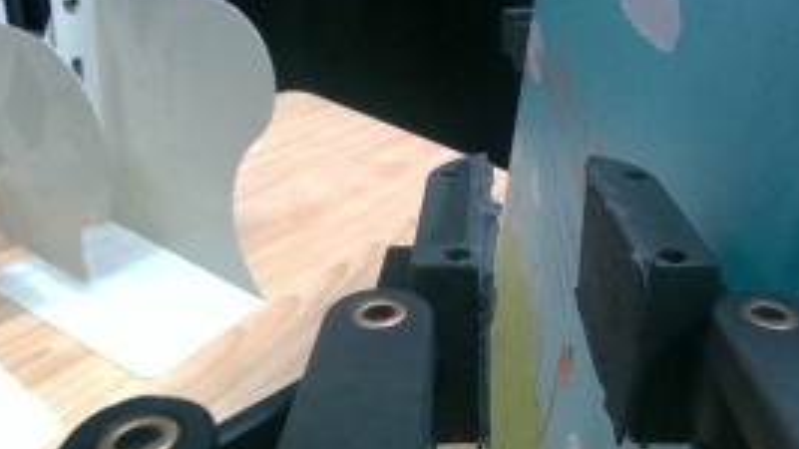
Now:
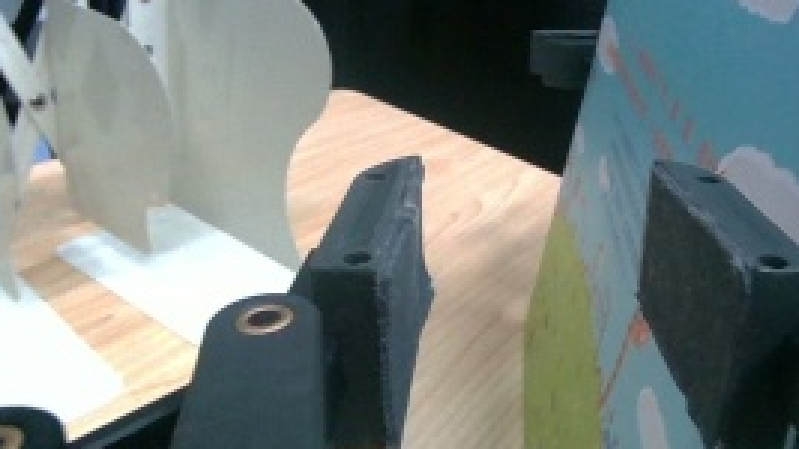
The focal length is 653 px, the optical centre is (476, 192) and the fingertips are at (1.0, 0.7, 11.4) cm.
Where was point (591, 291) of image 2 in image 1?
[530, 316]
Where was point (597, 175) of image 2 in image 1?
[531, 188]
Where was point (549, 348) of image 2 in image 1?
[501, 369]
